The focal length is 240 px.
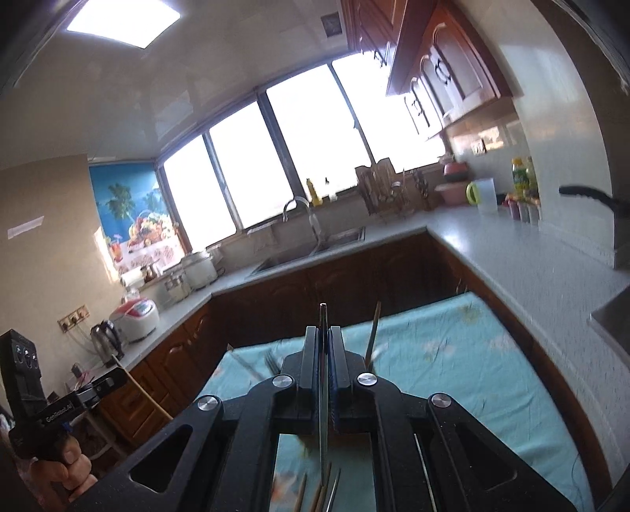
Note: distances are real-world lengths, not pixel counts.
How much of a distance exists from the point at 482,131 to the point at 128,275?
2.590m

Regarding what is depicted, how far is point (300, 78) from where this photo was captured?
5.316 ft

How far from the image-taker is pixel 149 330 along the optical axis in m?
1.134

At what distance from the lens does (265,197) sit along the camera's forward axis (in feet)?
6.710

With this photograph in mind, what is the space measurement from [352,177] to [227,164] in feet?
3.828

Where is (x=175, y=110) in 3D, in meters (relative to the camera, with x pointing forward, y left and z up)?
(1.442, 1.221, 1.349)

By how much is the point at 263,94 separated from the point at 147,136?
114.8 cm

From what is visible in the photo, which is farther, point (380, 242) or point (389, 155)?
point (389, 155)

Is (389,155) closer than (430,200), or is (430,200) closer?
(430,200)

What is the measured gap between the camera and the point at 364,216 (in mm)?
1739

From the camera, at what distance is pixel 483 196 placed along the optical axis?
3.063ft

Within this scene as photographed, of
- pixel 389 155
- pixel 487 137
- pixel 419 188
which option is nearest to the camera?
pixel 487 137

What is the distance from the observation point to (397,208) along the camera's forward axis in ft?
5.022

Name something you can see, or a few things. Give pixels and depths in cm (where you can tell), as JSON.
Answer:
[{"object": "thin metal utensil", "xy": [323, 378]}, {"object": "kettle", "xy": [104, 339]}, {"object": "cloth-covered table", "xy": [452, 355], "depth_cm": 40.9}, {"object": "L-shaped grey counter", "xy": [531, 268]}]

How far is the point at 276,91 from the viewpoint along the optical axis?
1697mm

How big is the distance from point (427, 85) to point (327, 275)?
1.207 meters

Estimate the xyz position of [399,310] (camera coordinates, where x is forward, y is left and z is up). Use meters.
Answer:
(1.360, -0.463, -0.236)

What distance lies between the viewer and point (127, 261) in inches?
60.89
